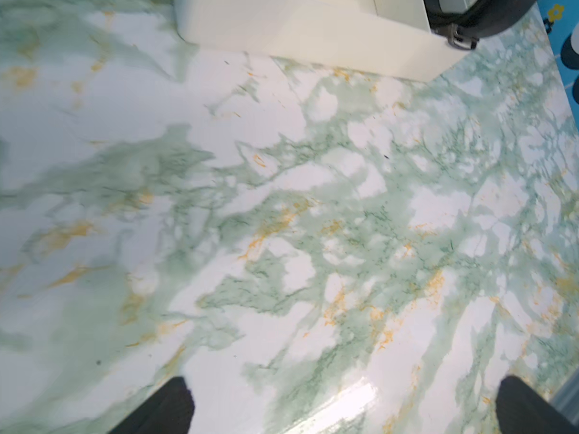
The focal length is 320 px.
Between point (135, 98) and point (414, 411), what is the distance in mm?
329

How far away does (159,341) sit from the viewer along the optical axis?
215 millimetres

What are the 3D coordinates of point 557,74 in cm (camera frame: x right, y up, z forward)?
(55.0, 27.5, 58.0)

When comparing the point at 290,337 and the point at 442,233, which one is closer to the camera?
the point at 290,337

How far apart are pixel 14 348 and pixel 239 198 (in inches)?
5.65

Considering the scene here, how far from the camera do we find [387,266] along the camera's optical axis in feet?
0.98

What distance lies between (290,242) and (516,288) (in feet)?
1.06

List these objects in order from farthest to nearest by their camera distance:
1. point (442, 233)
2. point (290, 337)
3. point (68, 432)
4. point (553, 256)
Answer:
point (553, 256), point (442, 233), point (290, 337), point (68, 432)

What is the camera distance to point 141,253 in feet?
0.73

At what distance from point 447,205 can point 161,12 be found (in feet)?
1.07

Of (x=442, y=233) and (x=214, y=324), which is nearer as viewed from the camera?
(x=214, y=324)

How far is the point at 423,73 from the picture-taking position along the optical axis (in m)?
0.35

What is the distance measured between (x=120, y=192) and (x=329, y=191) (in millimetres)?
158

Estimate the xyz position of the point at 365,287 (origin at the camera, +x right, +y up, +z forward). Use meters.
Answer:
(0.071, -0.060, 0.284)

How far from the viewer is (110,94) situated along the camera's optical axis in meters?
0.23

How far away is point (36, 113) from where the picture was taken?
8.41 inches

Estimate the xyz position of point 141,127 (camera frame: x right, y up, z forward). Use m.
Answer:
(-0.098, 0.058, 0.236)

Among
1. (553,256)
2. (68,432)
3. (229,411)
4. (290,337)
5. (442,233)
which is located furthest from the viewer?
(553,256)

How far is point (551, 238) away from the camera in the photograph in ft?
1.45

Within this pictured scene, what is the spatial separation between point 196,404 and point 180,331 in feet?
0.14

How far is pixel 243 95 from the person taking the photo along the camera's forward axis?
0.896 ft

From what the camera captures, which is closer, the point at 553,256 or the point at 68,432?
the point at 68,432

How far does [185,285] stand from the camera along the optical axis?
0.745 ft
